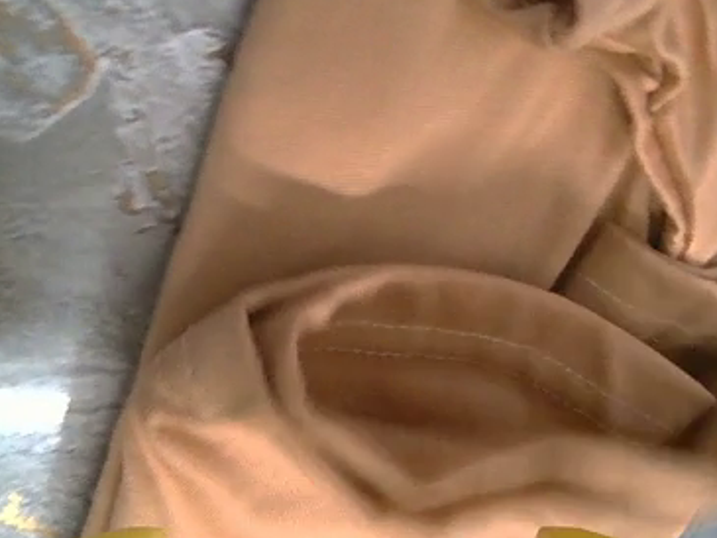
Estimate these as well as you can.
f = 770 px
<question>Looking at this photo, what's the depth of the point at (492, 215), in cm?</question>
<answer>approximately 13.9 cm</answer>
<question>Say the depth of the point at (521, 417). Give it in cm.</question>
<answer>approximately 14.3 cm</answer>
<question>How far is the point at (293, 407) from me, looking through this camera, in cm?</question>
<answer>approximately 11.1 cm</answer>
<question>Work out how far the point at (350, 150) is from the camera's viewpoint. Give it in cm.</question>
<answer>approximately 11.5 cm</answer>
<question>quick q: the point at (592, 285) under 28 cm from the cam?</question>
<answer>yes</answer>
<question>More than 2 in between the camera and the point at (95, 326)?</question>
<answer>yes</answer>
